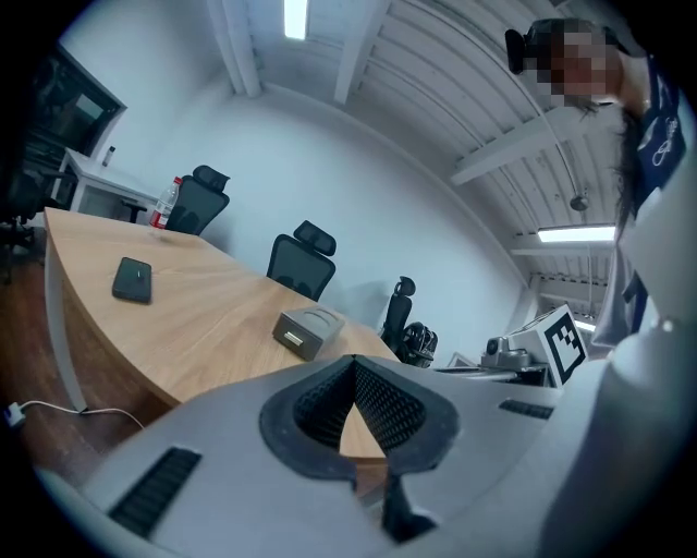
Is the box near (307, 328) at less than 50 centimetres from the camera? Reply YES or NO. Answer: YES.
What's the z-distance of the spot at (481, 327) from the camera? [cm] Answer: About 235.2 centimetres.
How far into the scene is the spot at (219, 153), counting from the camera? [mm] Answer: About 1292 millimetres.
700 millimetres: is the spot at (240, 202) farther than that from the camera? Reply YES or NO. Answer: YES.
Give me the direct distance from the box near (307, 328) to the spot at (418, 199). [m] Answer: About 2.090 metres.
